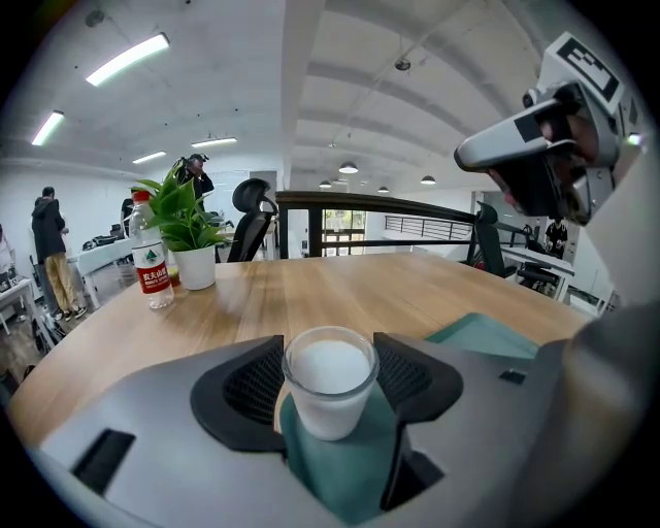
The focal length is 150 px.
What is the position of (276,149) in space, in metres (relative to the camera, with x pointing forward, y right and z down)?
(4.294, -1.711, -3.704)

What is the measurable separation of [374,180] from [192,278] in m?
8.40

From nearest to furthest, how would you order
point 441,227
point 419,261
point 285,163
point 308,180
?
1. point 419,261
2. point 285,163
3. point 441,227
4. point 308,180

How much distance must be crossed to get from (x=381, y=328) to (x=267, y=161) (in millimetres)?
5809

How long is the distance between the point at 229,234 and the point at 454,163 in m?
7.67

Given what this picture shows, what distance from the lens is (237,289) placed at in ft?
1.09

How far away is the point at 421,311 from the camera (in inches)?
10.48

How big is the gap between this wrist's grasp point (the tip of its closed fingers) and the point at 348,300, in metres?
0.20

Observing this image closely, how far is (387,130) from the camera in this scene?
383.4cm

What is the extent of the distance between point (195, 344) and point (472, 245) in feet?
5.42

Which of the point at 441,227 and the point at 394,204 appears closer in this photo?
the point at 394,204

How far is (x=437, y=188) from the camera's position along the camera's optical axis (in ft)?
18.23

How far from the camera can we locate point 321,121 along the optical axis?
350.3 centimetres

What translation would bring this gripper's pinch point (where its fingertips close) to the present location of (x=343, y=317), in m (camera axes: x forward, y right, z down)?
(0.147, 0.016, 0.039)

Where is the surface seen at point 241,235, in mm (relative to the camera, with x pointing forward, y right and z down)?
(581, -354, -110)

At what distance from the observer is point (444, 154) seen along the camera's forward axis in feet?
15.06

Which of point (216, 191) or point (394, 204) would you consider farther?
point (216, 191)

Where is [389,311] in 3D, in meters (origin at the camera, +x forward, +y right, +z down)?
(0.271, 0.109, 0.090)

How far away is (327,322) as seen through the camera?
0.24m

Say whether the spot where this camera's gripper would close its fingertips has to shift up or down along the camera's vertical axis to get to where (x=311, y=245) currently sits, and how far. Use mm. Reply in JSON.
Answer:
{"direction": "up", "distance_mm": 134}

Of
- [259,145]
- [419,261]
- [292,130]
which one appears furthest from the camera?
[259,145]

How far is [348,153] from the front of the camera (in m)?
5.39

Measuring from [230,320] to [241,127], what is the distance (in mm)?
5674

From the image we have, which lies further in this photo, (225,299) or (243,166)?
(243,166)

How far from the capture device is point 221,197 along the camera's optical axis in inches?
170.43

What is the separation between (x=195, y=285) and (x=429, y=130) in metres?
6.19

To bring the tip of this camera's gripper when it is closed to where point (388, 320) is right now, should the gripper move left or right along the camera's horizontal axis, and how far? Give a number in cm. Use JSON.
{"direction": "right", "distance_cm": 9.1}
